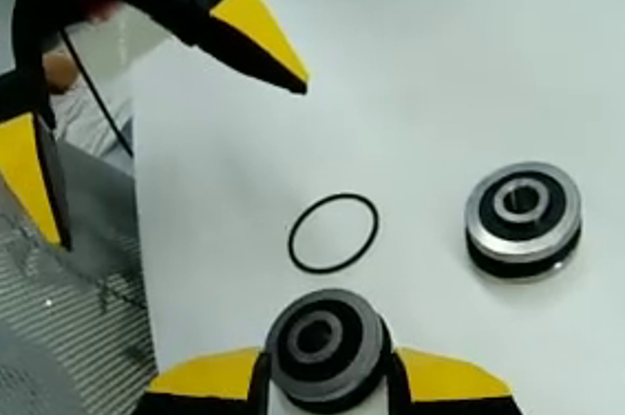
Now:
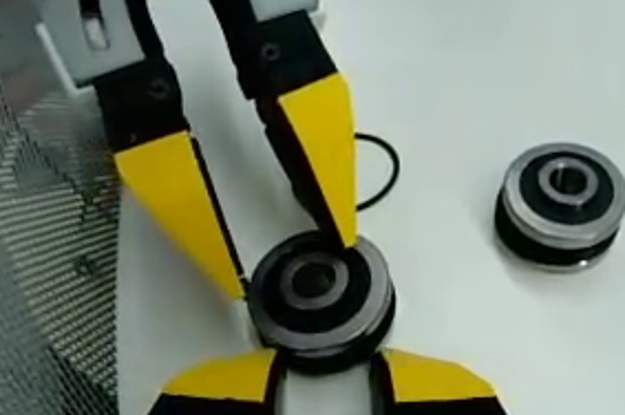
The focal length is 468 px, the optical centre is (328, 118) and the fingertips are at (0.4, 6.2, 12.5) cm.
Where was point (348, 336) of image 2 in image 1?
[351, 378]
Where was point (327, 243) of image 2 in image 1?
[321, 302]
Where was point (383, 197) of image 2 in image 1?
[367, 249]
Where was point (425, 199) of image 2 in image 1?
[405, 241]
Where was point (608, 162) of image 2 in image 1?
[557, 170]
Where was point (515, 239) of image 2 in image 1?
[486, 262]
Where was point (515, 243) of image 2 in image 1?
[488, 266]
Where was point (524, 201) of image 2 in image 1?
[485, 229]
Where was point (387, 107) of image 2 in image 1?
[360, 161]
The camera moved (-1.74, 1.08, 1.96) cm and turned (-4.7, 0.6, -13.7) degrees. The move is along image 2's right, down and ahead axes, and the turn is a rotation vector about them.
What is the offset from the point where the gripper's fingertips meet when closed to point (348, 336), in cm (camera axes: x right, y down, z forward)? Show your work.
Same point in image 1: (351, 378)
Lens distortion: too large to triangulate
Estimated depth ≈ 11.2 cm
Right of the camera ≈ 0.5 cm
Down from the camera ≈ 5.7 cm
Offset = (right, down, depth) − fingertips = (0.5, 5.7, 11.2) − (0.4, 6.2, 12.5) = (0.1, -0.5, -1.3) cm
Would closing now pinch that exact spot? yes
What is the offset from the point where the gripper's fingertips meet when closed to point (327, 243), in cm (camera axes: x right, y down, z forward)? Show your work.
Same point in image 1: (321, 302)
Lens distortion: too large to triangulate
Estimated depth ≈ 13.3 cm
Right of the camera ≈ 0.0 cm
Down from the camera ≈ 3.7 cm
Offset = (right, down, depth) − fingertips = (0.0, 3.7, 13.3) − (0.4, 6.2, 12.5) = (-0.4, -2.5, 0.8) cm
Would closing now pinch that exact spot? no
